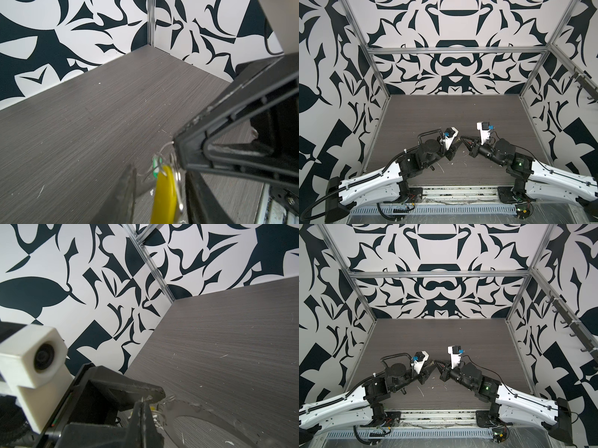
Operator: Fingertips to the yellow tag at [164, 194]: how far?
Robot: 2.3 centimeters
